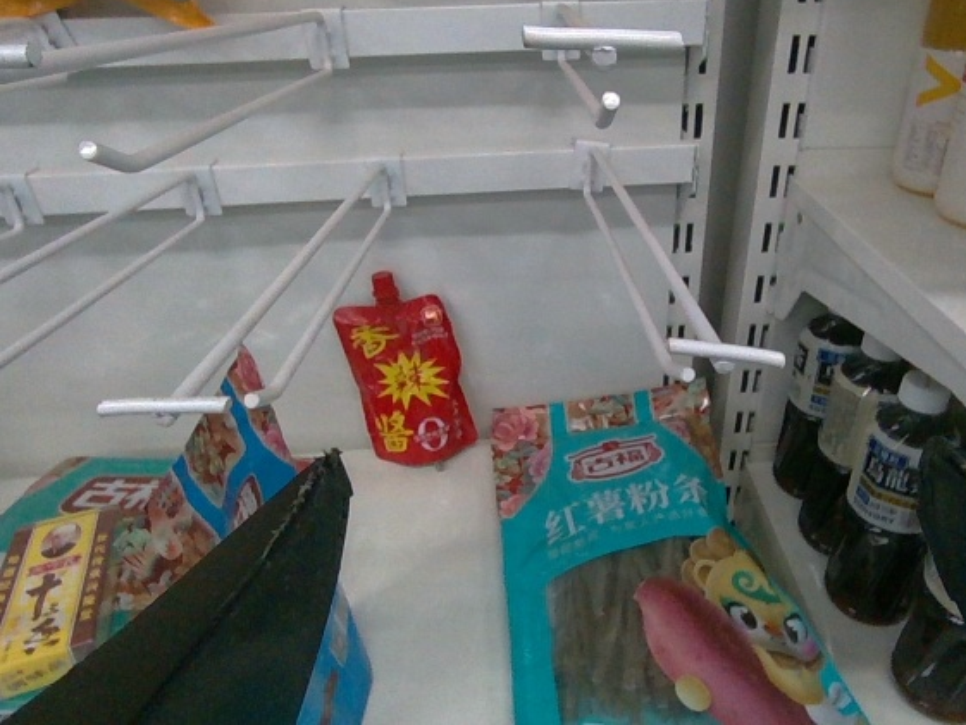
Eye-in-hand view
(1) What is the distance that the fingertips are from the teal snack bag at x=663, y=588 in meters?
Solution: 0.374 meters
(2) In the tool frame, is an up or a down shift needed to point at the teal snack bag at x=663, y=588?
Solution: down
